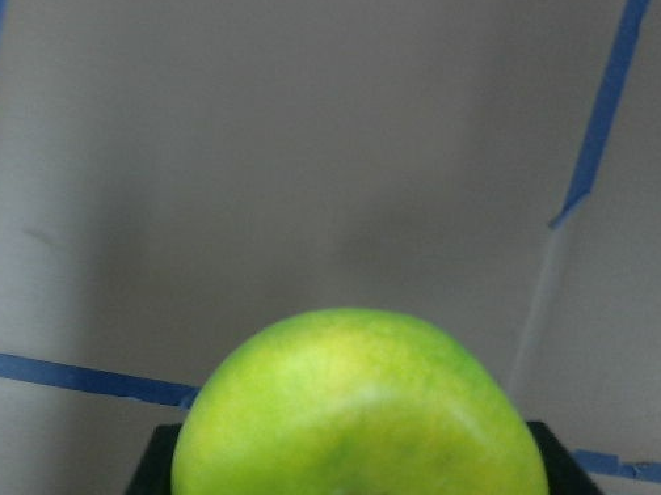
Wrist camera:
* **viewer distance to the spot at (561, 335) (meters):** 0.268
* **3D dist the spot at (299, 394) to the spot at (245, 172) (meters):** 0.130
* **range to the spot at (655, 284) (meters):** 0.270
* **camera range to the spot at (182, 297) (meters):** 0.245
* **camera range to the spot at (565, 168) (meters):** 0.256
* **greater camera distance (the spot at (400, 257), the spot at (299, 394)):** spot at (400, 257)
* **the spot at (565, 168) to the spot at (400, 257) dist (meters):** 0.078
